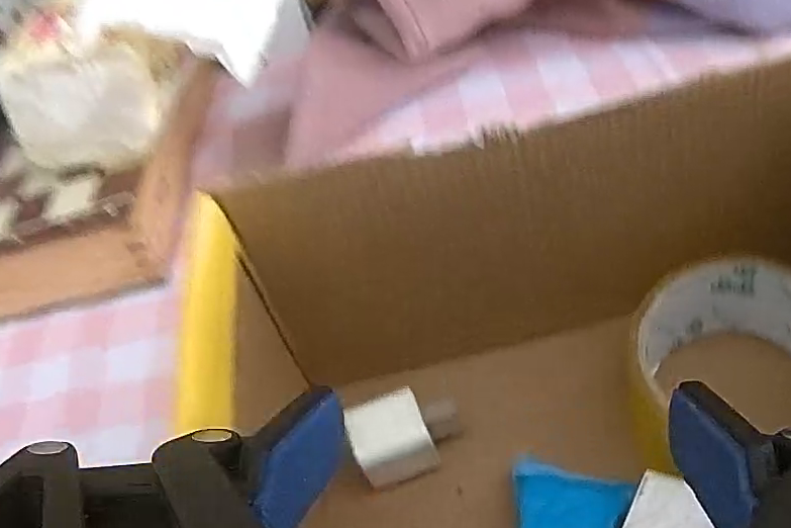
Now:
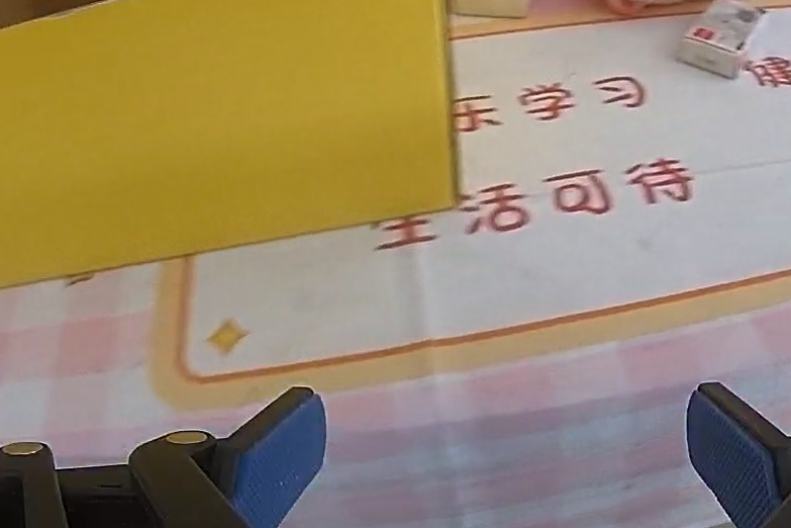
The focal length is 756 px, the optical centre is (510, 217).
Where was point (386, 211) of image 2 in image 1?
out of view
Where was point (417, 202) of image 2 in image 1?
out of view
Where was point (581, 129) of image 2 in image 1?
out of view
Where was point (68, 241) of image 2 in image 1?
out of view
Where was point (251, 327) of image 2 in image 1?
out of view
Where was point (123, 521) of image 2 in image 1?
on the gripper
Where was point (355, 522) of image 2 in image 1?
out of view
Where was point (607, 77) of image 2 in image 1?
out of view
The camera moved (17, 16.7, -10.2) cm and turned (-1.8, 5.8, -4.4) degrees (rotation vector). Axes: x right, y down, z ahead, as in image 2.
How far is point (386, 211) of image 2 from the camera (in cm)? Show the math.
In image 1: out of view, so can't triangulate
Depth: about 29.3 cm
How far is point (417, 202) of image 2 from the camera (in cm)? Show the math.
In image 1: out of view, so can't triangulate
Depth: about 29.4 cm
